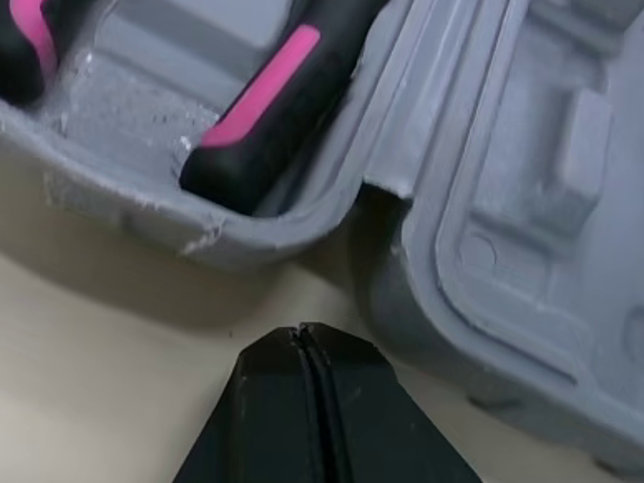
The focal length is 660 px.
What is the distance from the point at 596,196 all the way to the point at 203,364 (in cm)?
7.5

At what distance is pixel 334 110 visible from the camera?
10.7cm

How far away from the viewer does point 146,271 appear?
9.7cm

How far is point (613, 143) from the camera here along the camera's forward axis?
5.19 inches

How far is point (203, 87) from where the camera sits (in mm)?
107

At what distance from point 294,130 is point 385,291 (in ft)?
0.09

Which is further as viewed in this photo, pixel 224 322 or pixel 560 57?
pixel 560 57

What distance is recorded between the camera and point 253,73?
11.1cm

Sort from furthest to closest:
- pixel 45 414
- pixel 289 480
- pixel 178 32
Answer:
pixel 178 32 > pixel 45 414 > pixel 289 480

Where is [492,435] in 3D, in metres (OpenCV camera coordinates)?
(0.027, 0.032, 0.106)

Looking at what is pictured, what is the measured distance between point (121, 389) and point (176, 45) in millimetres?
57

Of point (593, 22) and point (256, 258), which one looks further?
point (593, 22)

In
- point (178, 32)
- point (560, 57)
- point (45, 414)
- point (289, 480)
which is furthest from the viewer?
point (560, 57)

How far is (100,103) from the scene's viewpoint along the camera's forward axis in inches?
3.91

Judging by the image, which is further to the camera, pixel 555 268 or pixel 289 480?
pixel 555 268

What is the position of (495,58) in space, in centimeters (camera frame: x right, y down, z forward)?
(2.9, -3.0, 11.5)

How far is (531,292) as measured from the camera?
0.11 m

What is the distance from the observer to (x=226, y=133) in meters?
0.09

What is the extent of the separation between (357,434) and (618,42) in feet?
0.37

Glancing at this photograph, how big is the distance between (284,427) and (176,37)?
71 millimetres

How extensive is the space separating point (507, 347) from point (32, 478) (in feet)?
0.22

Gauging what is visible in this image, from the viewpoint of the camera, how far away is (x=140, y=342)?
93 millimetres

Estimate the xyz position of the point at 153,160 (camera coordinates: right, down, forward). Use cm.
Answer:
(-2.6, -1.2, 9.9)
